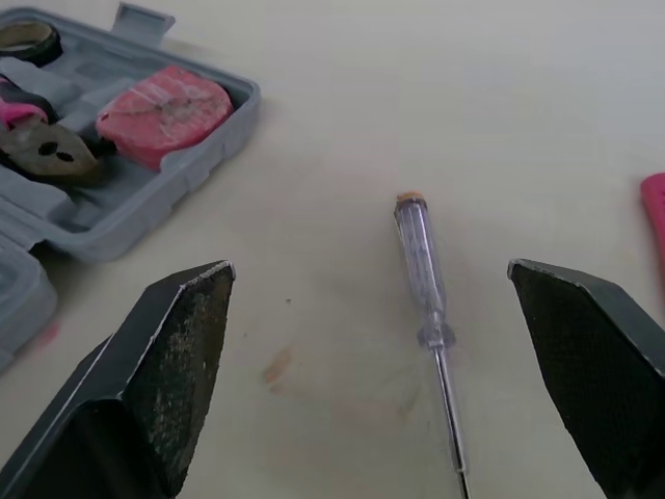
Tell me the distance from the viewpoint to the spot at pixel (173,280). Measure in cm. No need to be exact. It's roughly 8 centimetres from the lens.
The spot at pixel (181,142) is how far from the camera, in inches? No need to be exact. It's about 7 inches away.
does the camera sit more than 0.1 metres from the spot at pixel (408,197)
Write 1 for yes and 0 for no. 1
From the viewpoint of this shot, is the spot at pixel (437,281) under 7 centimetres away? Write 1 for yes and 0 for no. 0
